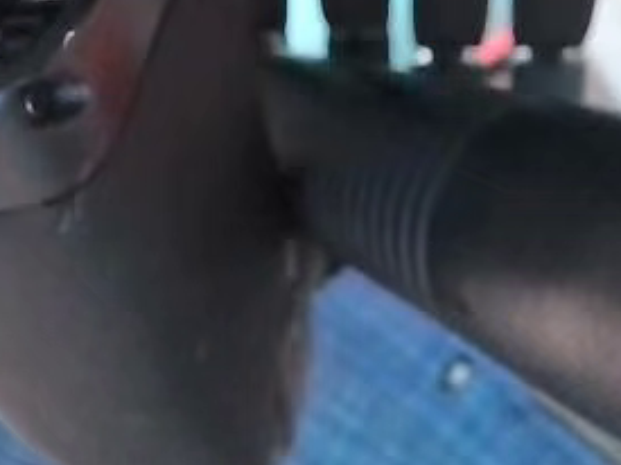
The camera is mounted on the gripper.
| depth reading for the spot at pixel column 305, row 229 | 9.3 centimeters |
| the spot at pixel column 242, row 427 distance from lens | 8.8 centimeters |
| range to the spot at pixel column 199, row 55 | 6.9 centimeters |
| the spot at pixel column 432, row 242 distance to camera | 7.8 centimeters |
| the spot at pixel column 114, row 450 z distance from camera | 8.3 centimeters |
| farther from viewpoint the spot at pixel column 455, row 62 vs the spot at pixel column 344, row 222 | The spot at pixel column 455, row 62 |
